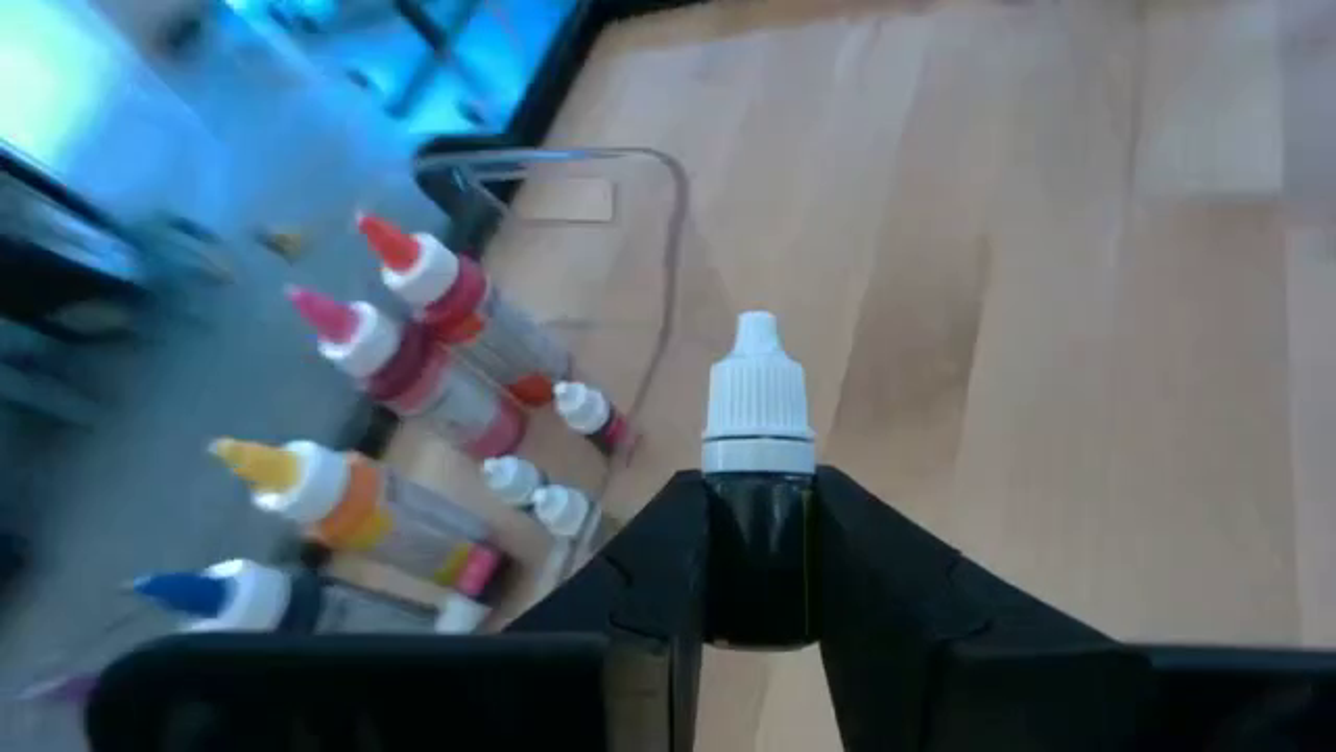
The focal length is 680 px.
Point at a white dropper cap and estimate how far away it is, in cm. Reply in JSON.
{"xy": [758, 431], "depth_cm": 9.8}
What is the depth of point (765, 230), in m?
0.333
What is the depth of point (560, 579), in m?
0.288
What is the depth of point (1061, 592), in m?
0.212
